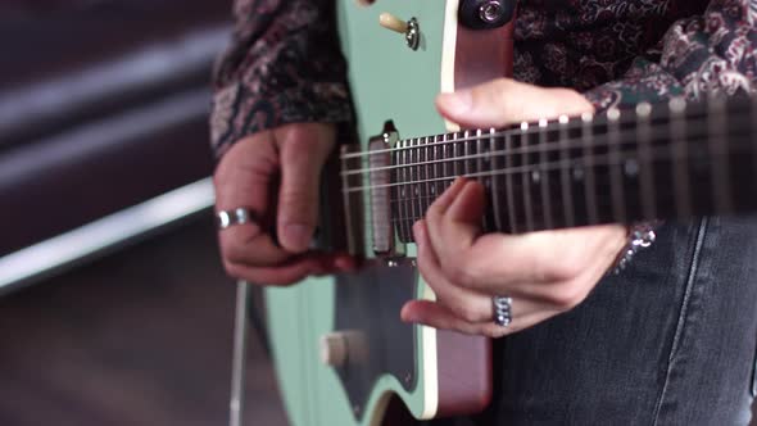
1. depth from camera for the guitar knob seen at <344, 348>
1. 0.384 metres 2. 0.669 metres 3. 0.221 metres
2
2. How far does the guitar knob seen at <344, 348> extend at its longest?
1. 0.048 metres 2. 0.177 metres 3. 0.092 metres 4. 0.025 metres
4
